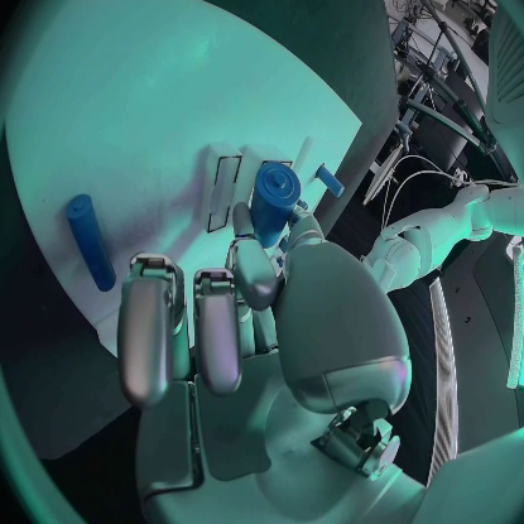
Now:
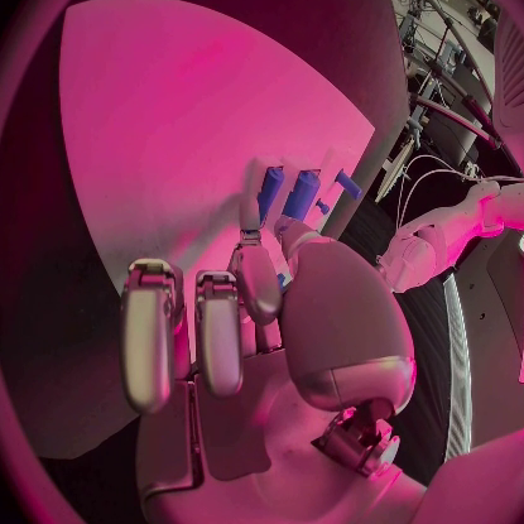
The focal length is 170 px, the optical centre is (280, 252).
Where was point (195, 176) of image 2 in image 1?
[137, 165]
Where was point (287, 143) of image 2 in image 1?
[252, 129]
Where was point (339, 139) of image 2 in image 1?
[318, 131]
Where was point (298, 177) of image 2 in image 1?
[262, 168]
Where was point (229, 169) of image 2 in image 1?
[178, 158]
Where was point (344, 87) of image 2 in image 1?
[323, 72]
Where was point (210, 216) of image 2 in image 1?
[161, 211]
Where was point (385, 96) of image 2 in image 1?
[373, 91]
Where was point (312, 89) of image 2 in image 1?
[282, 68]
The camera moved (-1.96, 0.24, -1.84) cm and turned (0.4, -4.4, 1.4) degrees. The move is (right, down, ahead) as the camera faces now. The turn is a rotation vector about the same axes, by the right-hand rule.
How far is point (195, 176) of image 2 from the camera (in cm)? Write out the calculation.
In image 1: (137, 165)
Lens distortion: too large to triangulate
Estimated depth: about 9.0 cm
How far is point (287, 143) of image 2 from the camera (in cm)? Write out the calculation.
In image 1: (252, 129)
Lens distortion: too large to triangulate
Estimated depth: about 13.2 cm
